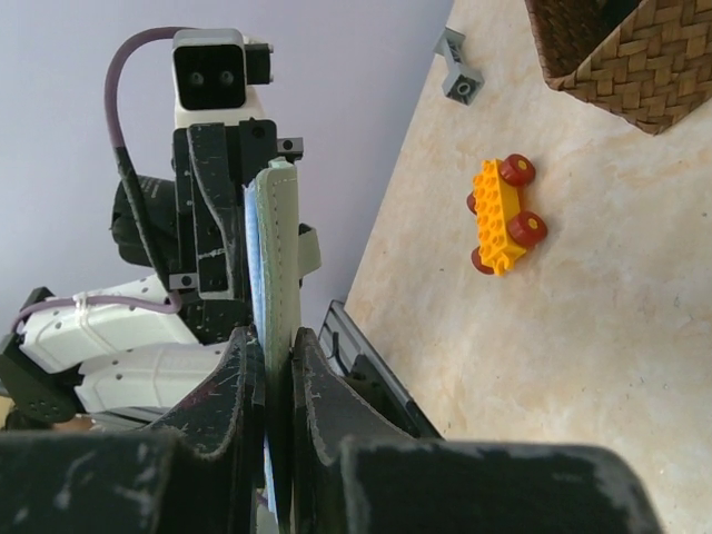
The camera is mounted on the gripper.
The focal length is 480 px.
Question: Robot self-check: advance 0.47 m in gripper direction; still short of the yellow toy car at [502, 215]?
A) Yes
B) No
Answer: B)

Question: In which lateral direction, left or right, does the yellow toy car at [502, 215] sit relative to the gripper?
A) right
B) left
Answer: A)

